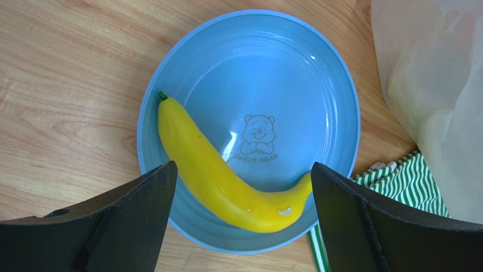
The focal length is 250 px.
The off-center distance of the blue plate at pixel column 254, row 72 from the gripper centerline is 0.8 centimetres to the right.
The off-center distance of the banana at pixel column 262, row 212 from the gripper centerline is 1.4 centimetres to the right.
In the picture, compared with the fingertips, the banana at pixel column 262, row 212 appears lower.
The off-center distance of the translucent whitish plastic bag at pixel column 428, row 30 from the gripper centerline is 15.3 centimetres to the right.
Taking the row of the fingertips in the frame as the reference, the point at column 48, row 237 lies below it.
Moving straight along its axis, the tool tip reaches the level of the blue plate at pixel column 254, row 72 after 10.0 centimetres.
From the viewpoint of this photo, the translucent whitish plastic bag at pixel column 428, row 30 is 20.2 centimetres away.
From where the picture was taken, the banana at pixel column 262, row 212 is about 19.2 centimetres away.
